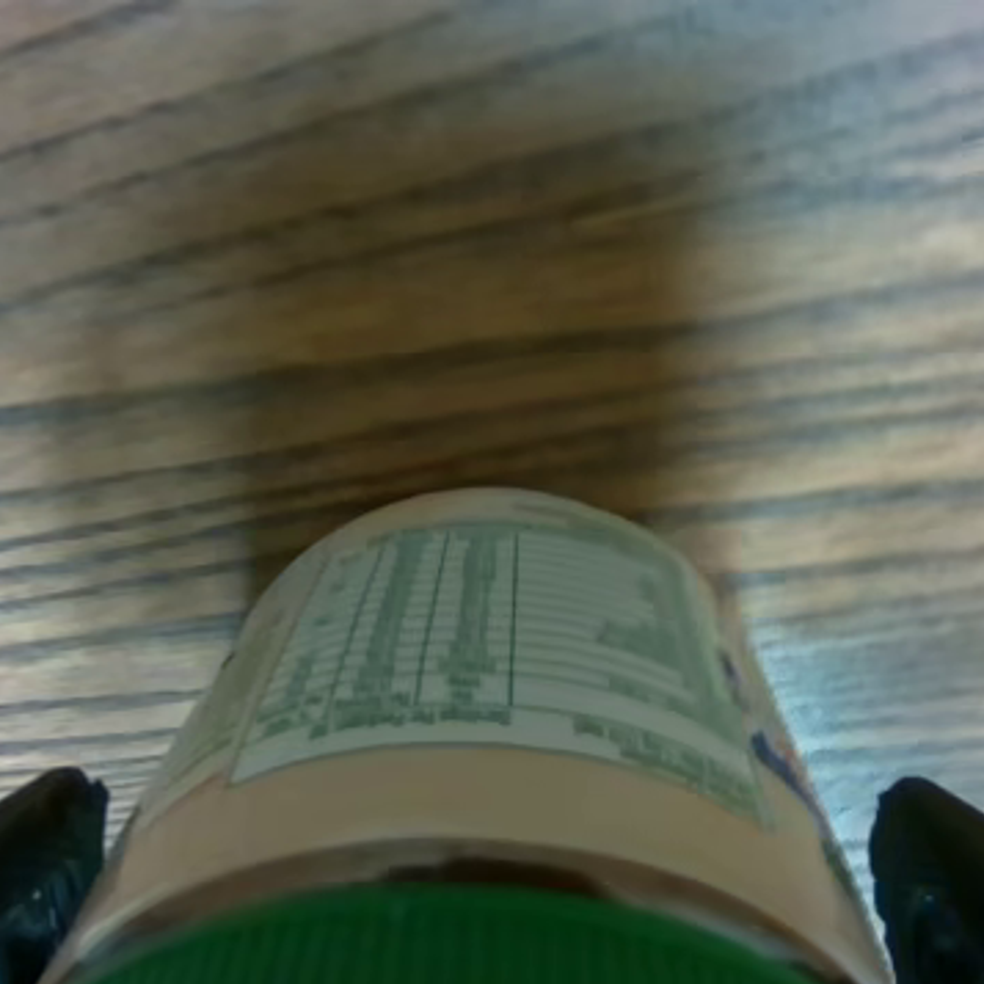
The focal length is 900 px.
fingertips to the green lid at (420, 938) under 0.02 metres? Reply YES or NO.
NO

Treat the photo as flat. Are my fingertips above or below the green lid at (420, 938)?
above

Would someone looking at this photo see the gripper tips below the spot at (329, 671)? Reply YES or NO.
YES

